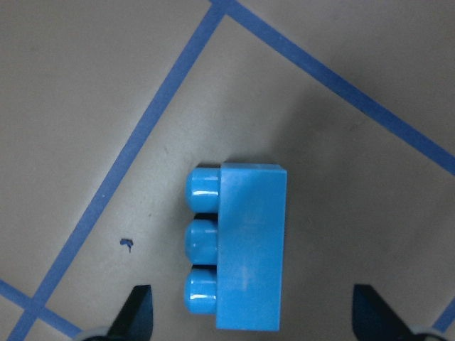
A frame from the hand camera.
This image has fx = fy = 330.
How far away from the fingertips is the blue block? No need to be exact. 3 cm
